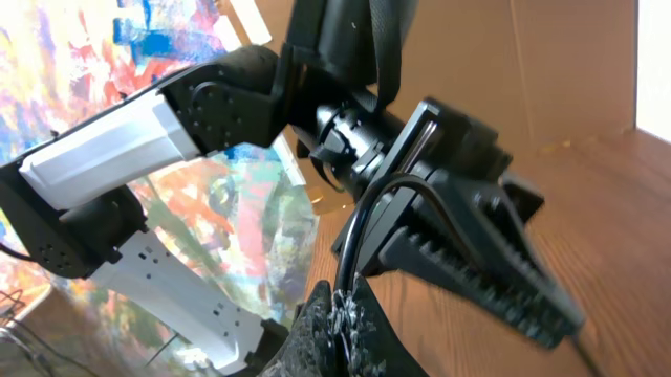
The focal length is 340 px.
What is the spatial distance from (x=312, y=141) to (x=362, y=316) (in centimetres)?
15.8

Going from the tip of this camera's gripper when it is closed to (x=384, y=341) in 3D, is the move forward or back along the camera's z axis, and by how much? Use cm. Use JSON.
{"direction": "back", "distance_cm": 3.3}

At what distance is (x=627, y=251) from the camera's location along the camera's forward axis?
52.2cm

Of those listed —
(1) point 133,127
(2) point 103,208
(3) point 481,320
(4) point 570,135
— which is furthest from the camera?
(4) point 570,135

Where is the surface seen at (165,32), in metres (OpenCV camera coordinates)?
(-0.399, -0.367, 0.805)

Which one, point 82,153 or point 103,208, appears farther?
point 103,208

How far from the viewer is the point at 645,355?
40.2cm

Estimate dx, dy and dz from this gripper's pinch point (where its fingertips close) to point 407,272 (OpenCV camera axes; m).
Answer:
(0.034, 0.004, 0.057)

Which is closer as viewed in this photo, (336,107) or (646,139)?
(336,107)

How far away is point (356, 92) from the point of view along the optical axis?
21.0 centimetres

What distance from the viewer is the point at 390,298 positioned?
2.037 feet

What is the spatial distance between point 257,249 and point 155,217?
33.5 cm

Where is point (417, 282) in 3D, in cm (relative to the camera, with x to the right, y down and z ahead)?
(15.9, 17.7, 63.0)

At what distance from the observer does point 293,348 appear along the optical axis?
0.199 feet

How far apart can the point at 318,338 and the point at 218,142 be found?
187 mm

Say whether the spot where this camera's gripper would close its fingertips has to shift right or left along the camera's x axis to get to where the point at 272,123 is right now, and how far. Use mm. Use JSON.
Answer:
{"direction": "left", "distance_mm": 37}

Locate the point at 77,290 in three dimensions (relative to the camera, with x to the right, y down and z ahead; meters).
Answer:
(-0.940, 0.383, 1.240)

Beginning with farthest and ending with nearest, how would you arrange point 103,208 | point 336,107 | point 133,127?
point 103,208, point 133,127, point 336,107

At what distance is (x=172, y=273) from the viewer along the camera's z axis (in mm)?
382

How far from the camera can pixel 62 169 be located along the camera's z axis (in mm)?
271

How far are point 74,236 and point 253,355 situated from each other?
0.231m

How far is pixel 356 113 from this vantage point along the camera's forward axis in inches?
7.98

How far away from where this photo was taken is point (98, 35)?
81.8cm

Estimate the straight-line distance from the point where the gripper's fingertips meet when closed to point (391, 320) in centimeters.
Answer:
53.3

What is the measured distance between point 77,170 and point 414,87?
696mm

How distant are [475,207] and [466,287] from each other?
0.112 feet
